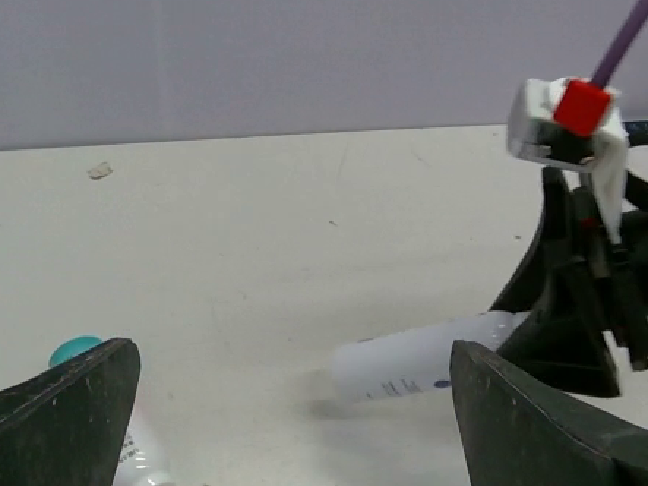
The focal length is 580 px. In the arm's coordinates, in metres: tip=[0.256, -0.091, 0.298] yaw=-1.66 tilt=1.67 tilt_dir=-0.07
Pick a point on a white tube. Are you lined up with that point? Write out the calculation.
White tube: pixel (402, 363)
Going straight down, the gripper lands: below the image
Offset right in the image ≈ 0.085 m
Offset up in the image ≈ 0.142 m
Image right, in the arm's axes = (cos(yaw), sin(yaw)) = (cos(-1.66), sin(-1.66)) = (-0.089, -0.996)
Image up, in the arm's axes = (-sin(yaw), cos(yaw)) = (0.996, -0.089)
Move = offset right * image right + offset up * image up = 0.085 * (-0.089, -0.996) + 0.142 * (0.996, -0.089) = (0.134, -0.097) m
New position = tip + move = (0.256, -0.091) + (0.134, -0.097) = (0.390, -0.188) m
Distance to move = sqrt(0.134^2 + (-0.097)^2) = 0.165 m
Lined up (within 0.02 m)? 0.165 >= 0.02, so no
